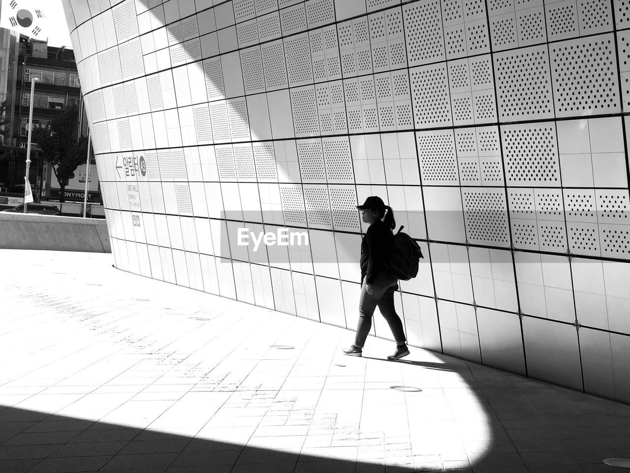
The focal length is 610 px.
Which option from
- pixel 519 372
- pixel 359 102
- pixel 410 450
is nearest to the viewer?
pixel 410 450

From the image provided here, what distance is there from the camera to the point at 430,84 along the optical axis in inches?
281

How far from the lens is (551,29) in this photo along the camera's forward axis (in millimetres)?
5758

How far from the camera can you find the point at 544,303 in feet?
20.8

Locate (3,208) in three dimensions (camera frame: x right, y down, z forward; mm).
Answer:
(-23471, -2130, 45594)

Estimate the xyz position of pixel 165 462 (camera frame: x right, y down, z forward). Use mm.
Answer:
(-1076, 1629, 4363)

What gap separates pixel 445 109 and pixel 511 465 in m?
4.17

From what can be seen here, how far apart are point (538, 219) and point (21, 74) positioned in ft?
224

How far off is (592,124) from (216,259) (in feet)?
26.9

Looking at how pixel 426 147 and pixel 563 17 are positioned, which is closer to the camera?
pixel 563 17

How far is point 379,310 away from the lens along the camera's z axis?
8.12 meters

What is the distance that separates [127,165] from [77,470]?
1162 cm

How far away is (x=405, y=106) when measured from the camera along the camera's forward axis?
7547 millimetres

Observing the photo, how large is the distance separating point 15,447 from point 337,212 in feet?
18.1

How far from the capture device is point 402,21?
7324mm

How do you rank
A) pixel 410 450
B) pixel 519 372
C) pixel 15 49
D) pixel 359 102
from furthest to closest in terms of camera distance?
pixel 15 49, pixel 359 102, pixel 519 372, pixel 410 450

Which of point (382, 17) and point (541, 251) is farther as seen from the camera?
point (382, 17)

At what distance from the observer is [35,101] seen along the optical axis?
6228cm

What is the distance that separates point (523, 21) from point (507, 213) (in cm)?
196

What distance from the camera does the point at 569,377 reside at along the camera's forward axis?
6.19 m

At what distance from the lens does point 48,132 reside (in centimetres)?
5538

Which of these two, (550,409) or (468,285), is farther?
(468,285)

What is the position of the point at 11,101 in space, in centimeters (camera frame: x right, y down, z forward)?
(-3093, -1372, 6175)
